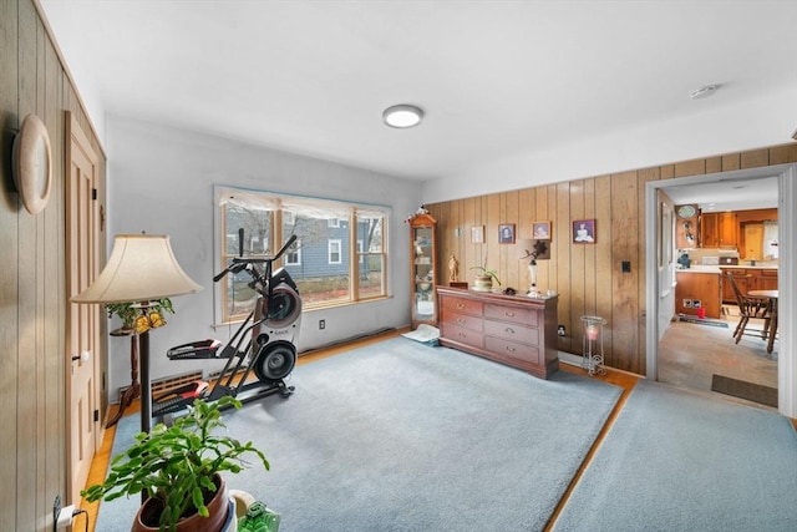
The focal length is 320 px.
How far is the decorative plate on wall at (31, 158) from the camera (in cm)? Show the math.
Endpoints: (32, 113), (31, 214)
Real span ≈ 31.0 cm
Apparent span = √((32 − 31)² + (214 − 113)²) = 101 px
Distance from the camera = focal length × real span / apparent span = 320 × 31.0 / 101 = 98.2 cm
